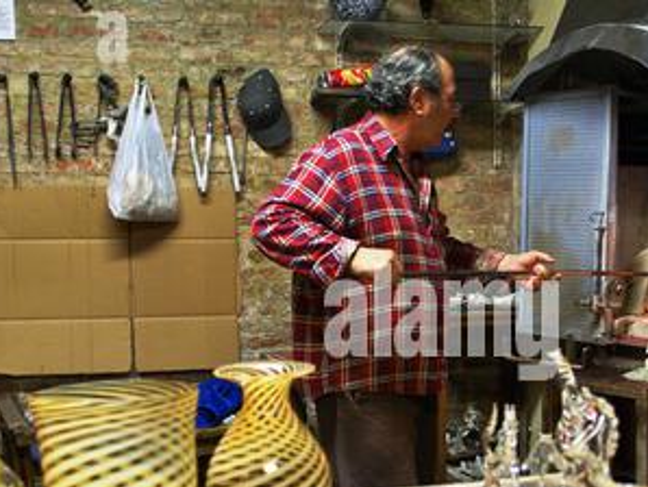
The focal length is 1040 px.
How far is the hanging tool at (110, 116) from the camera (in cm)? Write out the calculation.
Edges: (111, 75), (110, 148)
Real size across the line of sight ≈ 29.3 cm
Size in the image = sqrt((111 - 110)^2 + (148 - 75)^2) = 73 px
Distance from the camera = focal length * real size / size in the image = 1040 * 29.3 / 73 = 417.4 cm
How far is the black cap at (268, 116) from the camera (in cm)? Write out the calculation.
Edges: (252, 71), (280, 154)
Real size across the line of sight ≈ 35.9 cm
Size in the image = sqrt((280 - 252)^2 + (154 - 71)^2) = 88 px
Distance from the camera = focal length * real size / size in the image = 1040 * 35.9 / 88 = 424.3 cm
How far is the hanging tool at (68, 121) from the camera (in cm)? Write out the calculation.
Edges: (65, 72), (63, 158)
Real size across the line of sight ≈ 34.0 cm
Size in the image = sqrt((65 - 63)^2 + (158 - 72)^2) = 86 px
Distance from the camera = focal length * real size / size in the image = 1040 * 34.0 / 86 = 411.2 cm
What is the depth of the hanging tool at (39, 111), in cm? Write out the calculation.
Edges: (37, 71), (43, 161)
Real size across the line of sight ≈ 35.6 cm
Size in the image = sqrt((43 - 37)^2 + (161 - 71)^2) = 90 px
Distance from the camera = focal length * real size / size in the image = 1040 * 35.6 / 90 = 411.4 cm
